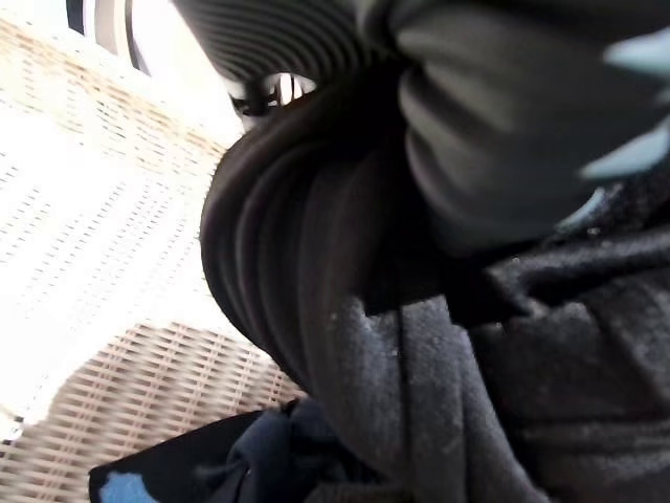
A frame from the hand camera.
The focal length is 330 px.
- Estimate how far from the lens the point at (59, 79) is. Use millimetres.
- I'd say 210 mm.
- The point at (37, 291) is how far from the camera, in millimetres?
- The camera is 205 mm from the point at (37, 291).
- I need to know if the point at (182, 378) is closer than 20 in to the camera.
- yes
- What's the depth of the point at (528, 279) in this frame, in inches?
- Maybe 2.6 in.
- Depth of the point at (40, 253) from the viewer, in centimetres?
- I'd estimate 21.1 cm.
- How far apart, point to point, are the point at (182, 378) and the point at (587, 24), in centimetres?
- approx 25.6 cm
